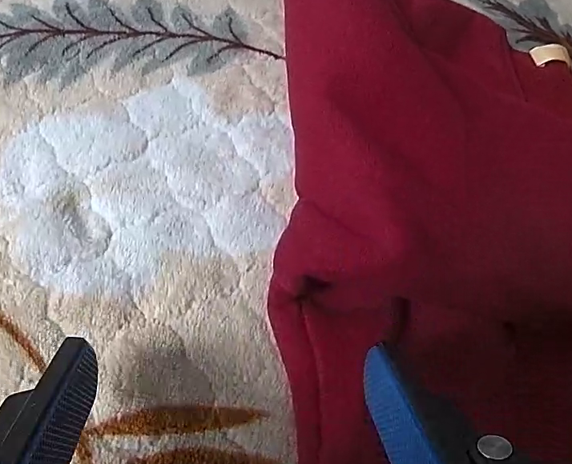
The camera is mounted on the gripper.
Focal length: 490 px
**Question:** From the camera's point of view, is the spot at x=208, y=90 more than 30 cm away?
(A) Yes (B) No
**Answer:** (B)

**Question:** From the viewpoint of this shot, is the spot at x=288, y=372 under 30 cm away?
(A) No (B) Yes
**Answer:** (B)

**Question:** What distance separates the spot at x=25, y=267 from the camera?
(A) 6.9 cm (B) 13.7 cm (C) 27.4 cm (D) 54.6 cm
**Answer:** (B)

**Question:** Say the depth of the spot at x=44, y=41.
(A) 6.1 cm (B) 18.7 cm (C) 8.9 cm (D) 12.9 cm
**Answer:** (B)

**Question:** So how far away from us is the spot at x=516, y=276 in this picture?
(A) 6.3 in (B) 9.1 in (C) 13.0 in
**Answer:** (A)

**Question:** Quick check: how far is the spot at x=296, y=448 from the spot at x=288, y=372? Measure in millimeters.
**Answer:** 23 mm.

